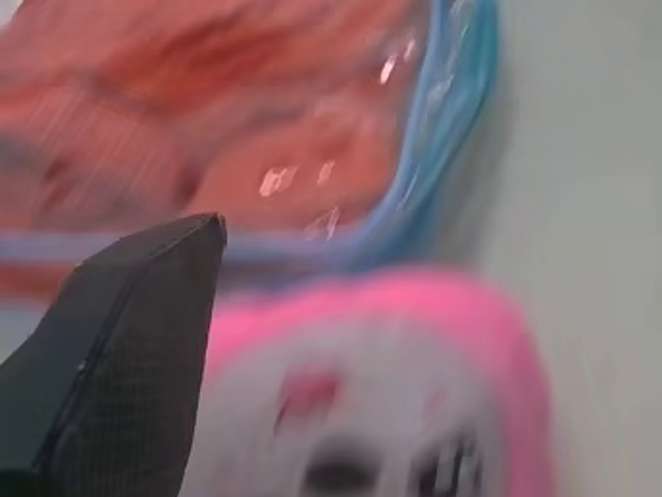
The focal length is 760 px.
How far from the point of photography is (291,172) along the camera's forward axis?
23.4 centimetres

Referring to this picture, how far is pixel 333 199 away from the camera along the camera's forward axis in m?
0.223

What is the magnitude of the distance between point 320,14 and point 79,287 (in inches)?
8.86

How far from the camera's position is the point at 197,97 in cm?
26.3

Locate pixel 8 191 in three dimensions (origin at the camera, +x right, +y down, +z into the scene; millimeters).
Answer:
(-101, -18, 248)

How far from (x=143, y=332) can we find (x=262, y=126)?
180 mm

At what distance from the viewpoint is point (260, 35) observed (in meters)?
0.280

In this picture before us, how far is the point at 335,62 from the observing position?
26.5 centimetres

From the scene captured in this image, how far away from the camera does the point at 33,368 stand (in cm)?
6.8

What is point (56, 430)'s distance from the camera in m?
0.062

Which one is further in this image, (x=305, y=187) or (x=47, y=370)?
(x=305, y=187)

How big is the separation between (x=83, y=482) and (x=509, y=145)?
207 millimetres

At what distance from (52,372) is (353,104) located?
0.195 metres

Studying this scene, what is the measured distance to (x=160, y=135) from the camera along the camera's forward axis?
254 millimetres

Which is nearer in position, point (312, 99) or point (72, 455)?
point (72, 455)

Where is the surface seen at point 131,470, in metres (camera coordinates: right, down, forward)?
(-0.018, 0.020, 0.072)

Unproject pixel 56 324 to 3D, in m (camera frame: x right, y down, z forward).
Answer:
(-0.025, 0.007, 0.073)

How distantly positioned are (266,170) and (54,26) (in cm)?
13.7

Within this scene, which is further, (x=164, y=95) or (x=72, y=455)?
(x=164, y=95)

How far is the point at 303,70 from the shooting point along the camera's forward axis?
0.265 metres
